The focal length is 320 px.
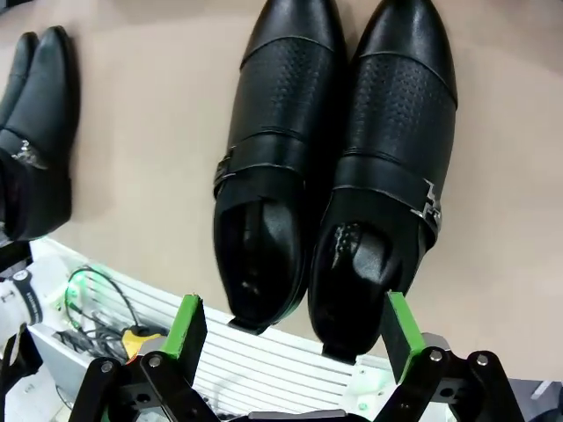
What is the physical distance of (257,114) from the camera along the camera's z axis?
0.198m

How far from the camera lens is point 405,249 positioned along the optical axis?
174 millimetres

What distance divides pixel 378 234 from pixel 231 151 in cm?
10.7

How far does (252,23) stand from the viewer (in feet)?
0.789

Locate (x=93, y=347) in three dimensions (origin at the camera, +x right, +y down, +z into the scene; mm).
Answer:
(-464, 322, 642)

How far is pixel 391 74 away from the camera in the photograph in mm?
180

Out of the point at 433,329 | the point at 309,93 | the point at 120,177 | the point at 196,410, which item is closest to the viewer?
the point at 196,410

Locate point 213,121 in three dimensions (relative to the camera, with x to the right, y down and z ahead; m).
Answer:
(-0.063, -0.087, 0.278)

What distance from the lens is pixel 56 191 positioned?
0.330 metres

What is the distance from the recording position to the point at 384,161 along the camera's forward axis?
172 millimetres

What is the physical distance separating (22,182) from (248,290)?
308mm

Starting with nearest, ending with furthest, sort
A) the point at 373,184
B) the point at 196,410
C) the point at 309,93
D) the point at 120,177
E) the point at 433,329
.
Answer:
the point at 196,410
the point at 373,184
the point at 309,93
the point at 433,329
the point at 120,177

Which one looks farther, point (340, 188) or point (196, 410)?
point (340, 188)

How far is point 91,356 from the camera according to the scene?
67.2cm

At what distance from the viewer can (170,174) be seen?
0.307m

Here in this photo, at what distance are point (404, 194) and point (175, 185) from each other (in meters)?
0.226

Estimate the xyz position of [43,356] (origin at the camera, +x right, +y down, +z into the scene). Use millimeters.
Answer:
(-763, 447, 741)

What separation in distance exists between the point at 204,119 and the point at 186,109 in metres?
0.023

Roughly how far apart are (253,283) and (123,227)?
0.228 m

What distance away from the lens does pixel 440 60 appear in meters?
0.181

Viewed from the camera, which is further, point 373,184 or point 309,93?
point 309,93

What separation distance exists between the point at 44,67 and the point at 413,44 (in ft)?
1.273

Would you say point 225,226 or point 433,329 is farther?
point 433,329
